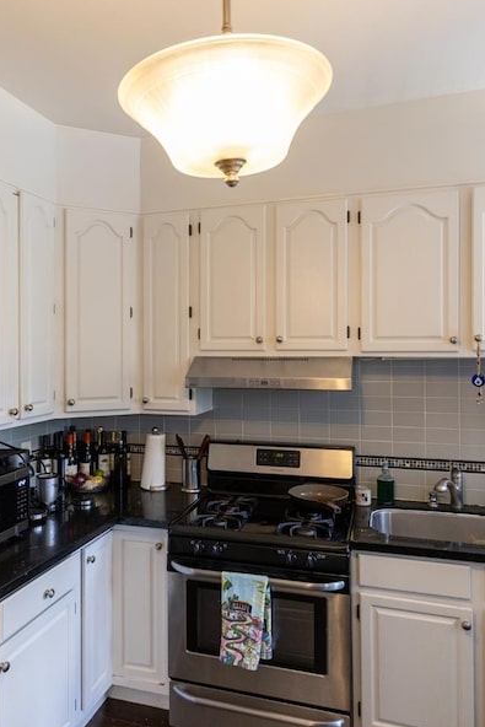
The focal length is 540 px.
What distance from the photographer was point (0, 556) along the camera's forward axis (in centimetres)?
197

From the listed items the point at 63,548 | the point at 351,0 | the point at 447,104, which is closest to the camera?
the point at 351,0

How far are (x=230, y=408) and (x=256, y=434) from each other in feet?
0.66

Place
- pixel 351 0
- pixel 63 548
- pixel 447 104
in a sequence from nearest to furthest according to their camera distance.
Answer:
pixel 351 0 < pixel 63 548 < pixel 447 104

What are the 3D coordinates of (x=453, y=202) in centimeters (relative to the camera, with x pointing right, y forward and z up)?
(93, 242, 72)

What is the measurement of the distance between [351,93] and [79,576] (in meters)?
2.42

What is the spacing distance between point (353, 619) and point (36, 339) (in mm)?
1849

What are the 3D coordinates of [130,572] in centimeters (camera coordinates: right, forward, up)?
(-52, 249, -96)

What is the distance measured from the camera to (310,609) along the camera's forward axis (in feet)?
7.40

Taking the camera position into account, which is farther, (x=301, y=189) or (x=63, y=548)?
(x=301, y=189)

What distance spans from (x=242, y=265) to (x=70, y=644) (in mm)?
1834

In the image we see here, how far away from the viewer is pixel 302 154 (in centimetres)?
260

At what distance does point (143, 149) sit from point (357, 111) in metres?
1.12

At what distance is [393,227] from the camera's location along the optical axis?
248 cm

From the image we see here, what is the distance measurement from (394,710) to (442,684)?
22 cm

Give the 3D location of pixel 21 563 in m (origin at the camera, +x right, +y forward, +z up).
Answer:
(-0.80, 1.91, -0.71)

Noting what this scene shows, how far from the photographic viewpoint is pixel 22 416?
2.40 m

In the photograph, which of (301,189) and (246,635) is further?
(301,189)

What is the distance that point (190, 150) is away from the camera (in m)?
1.03

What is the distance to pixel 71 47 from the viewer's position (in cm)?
196

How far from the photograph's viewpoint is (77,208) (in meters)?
2.70

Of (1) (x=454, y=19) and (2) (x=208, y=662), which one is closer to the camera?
(1) (x=454, y=19)

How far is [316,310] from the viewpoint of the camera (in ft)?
8.43
